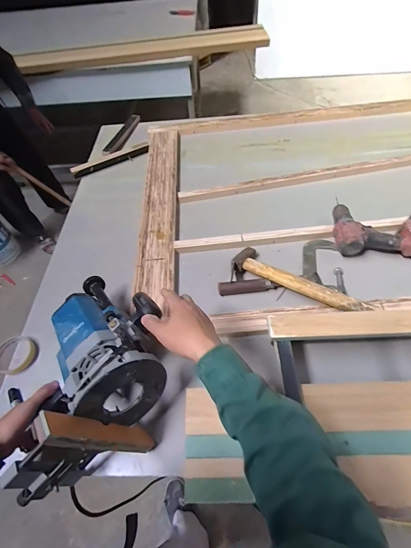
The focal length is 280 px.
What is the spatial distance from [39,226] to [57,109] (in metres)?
0.728

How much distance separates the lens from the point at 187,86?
150.8 centimetres

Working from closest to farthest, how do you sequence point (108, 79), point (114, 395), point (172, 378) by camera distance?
point (114, 395)
point (172, 378)
point (108, 79)

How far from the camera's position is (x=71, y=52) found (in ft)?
4.258

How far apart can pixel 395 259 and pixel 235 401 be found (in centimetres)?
61.9

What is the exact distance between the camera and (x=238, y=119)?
41.63 inches

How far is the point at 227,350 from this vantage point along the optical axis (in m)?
0.346

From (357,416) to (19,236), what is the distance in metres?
1.919

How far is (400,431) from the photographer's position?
0.438 meters

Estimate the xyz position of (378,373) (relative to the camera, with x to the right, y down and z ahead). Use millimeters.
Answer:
(351, 202, 568)

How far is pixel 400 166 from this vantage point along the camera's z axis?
2.825 feet

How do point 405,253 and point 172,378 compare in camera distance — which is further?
point 405,253

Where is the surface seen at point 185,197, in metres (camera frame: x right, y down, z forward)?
(-0.061, -0.238, 0.866)

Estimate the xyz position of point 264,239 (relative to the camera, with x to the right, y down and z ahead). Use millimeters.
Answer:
(158, -94, 749)

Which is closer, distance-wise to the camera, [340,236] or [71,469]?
[71,469]

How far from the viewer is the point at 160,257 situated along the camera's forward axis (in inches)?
28.90

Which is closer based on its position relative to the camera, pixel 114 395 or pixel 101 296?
pixel 114 395

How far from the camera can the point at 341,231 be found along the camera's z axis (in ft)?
2.233

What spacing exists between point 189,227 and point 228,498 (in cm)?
63.1

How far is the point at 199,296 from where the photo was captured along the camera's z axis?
0.733 m

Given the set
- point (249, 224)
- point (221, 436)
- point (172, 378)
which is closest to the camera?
point (221, 436)

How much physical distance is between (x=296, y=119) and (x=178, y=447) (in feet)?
3.588

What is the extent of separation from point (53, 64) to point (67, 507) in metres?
1.866
